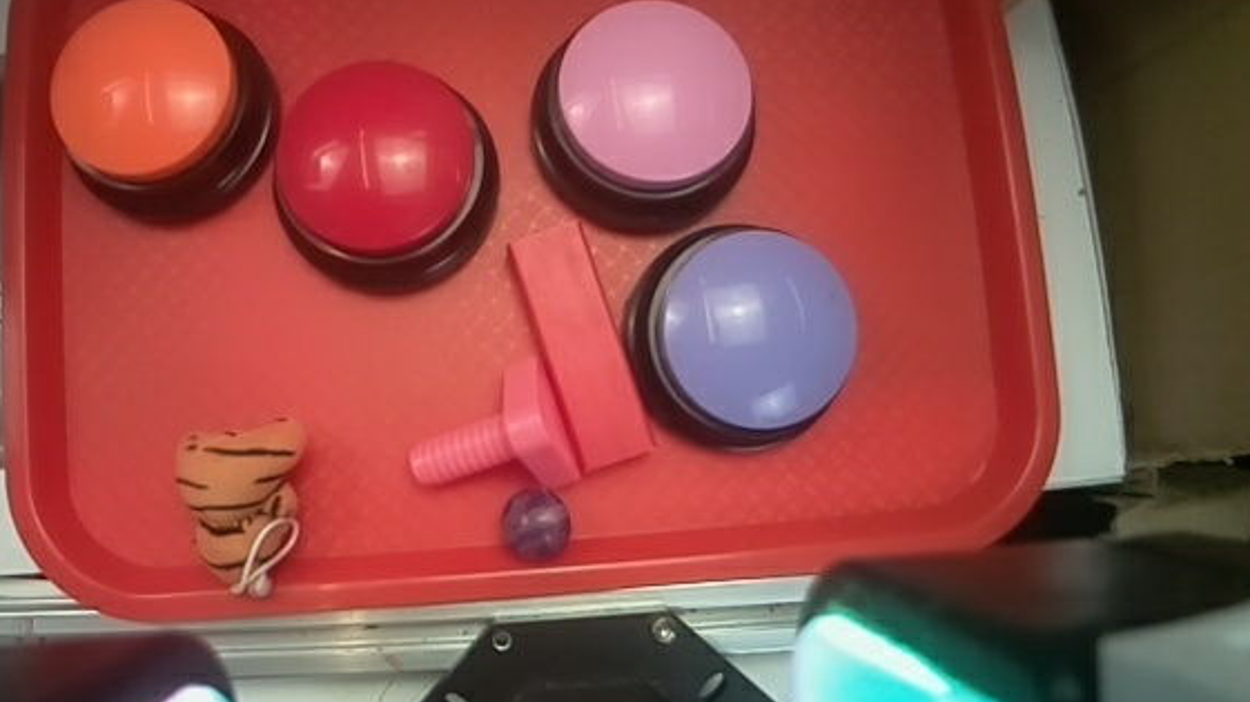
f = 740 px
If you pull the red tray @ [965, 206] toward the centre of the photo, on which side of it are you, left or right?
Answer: Left
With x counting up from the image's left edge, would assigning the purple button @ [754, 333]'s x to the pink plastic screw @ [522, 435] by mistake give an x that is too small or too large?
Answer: Too large
